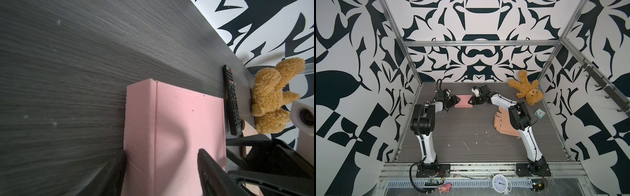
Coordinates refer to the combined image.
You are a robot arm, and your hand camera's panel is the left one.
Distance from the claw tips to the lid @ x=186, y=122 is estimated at 38 mm.
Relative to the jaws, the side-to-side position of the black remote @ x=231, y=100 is 187 mm right.
